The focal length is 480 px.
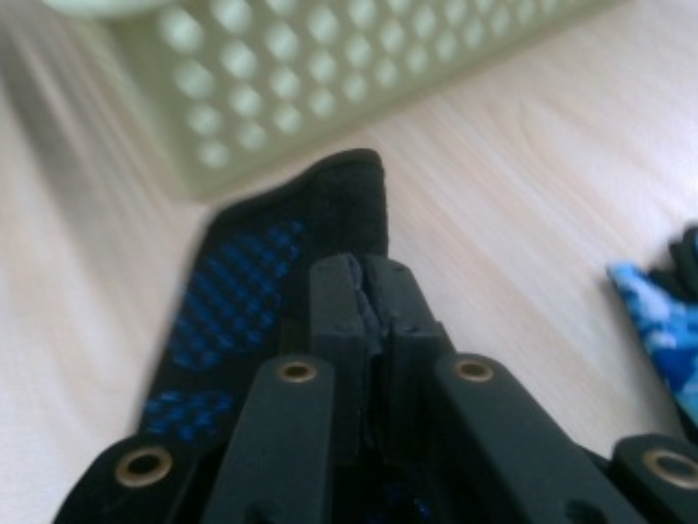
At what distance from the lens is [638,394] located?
0.149m

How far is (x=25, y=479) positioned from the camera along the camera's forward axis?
0.127 metres

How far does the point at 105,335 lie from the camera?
0.492 feet

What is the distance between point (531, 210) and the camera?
183 millimetres

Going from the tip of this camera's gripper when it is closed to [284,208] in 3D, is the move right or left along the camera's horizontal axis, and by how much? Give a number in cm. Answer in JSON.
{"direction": "left", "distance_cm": 2.3}

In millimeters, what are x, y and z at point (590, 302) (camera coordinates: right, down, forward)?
(80, 13, 164)

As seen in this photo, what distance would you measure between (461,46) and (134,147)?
0.143 meters

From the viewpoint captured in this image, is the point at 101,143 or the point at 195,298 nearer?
the point at 195,298

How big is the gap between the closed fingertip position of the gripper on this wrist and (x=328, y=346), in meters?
0.036

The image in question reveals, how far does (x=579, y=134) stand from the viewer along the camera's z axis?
0.204m

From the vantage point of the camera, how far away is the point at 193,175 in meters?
0.164

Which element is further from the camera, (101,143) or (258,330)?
(101,143)

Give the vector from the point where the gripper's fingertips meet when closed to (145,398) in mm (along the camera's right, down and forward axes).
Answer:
(-56, 31, 14)

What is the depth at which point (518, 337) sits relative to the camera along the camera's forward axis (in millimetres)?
156

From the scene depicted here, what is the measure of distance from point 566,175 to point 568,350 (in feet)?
0.242

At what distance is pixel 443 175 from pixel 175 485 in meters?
0.160

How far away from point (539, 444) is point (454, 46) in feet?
0.586

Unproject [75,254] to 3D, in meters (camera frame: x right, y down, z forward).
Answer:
(-0.100, -0.003, 0.165)

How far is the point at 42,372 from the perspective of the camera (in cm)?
14.3

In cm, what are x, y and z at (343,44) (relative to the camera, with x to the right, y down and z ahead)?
(-0.2, -7.3, 15.8)

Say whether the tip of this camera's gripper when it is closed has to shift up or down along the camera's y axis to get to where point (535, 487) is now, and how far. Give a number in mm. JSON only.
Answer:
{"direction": "down", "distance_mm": 17}

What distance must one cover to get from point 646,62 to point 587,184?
0.087 meters

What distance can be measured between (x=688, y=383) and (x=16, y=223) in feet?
0.740

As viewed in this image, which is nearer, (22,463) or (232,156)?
(22,463)

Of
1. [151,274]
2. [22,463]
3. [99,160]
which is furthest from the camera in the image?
[99,160]

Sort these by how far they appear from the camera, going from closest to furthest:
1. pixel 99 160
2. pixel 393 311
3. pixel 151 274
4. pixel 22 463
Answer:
pixel 393 311 → pixel 22 463 → pixel 151 274 → pixel 99 160

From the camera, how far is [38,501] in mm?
125
